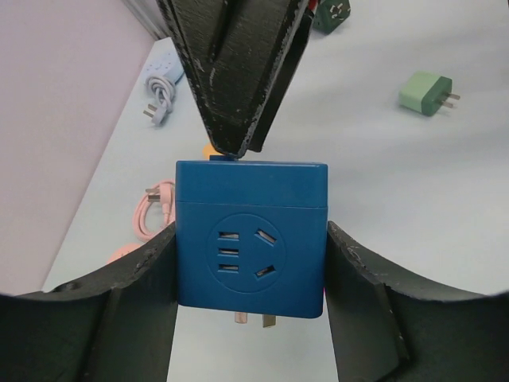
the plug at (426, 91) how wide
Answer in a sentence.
The width across the plug at (426, 91) works out to 5.6 cm.
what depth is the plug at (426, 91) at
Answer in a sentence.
The estimated depth of the plug at (426, 91) from the camera is 35.9 cm.
